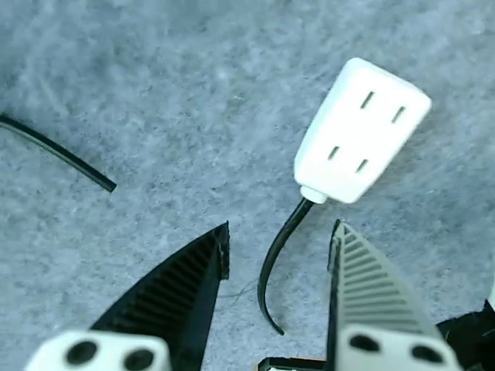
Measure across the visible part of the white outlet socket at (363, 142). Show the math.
Real size ≈ 3.3 cm
Edge pixels: (315, 115), (392, 159)
Apparent size = √((392 - 315)² + (159 - 115)²) = 89 px
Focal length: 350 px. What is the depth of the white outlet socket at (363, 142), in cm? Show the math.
Depth = focal length · real size / apparent size = 350 · 3.3 / 89 = 13.0 cm
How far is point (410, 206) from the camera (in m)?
0.165
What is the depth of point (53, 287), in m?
0.207
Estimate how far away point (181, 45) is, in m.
0.126
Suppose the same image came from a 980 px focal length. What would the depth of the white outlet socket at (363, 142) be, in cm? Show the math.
Depth = focal length · real size / apparent size = 980 · 3.3 / 89 = 36.3 cm
